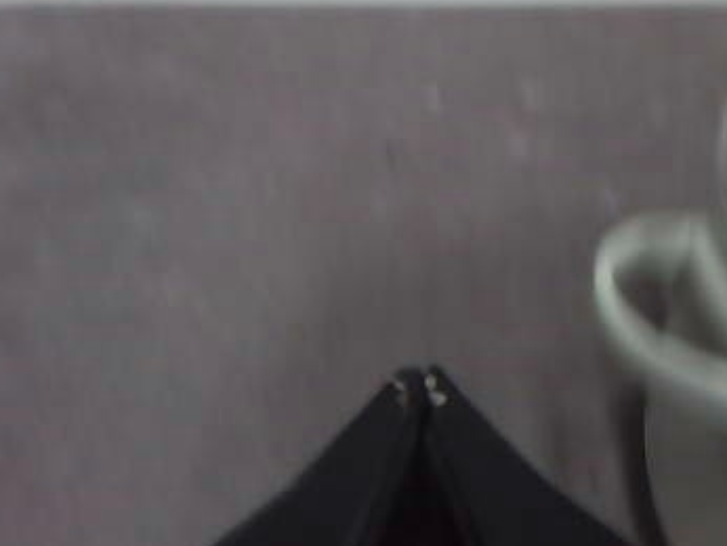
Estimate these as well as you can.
* **pixel (644, 87) vs pixel (213, 502) closest:** pixel (213, 502)
